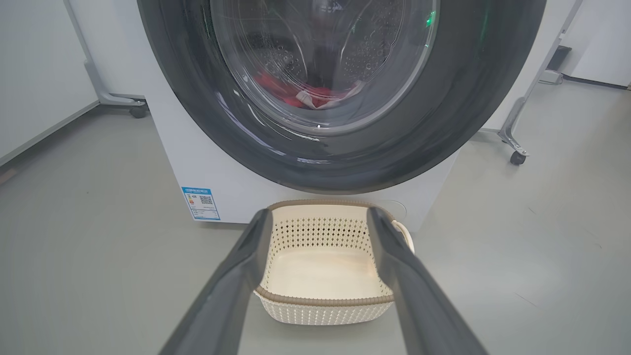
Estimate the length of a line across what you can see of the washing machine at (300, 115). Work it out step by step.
Physical size ≈ 52.0 cm
Opposite edges: (152, 115), (490, 115)
Size in the image = 490 − 152 = 338 px
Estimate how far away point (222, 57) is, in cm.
36.5
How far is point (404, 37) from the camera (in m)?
0.351
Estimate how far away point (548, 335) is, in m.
0.470
